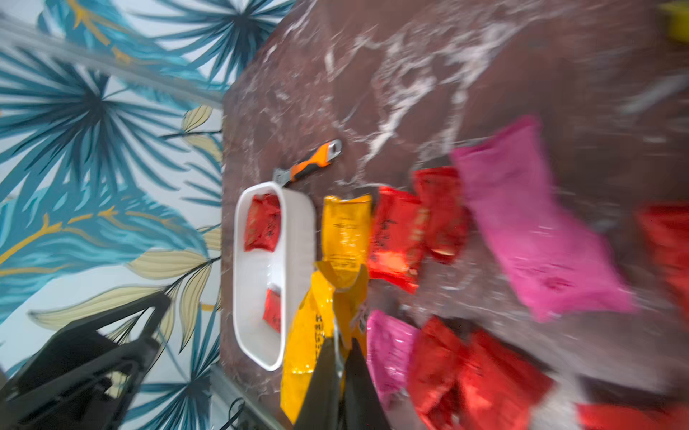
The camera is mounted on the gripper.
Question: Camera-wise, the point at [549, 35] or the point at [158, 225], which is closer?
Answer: The point at [549, 35].

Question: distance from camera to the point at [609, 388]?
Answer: 15.5 cm.

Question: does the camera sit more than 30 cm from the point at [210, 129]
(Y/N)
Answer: Y.

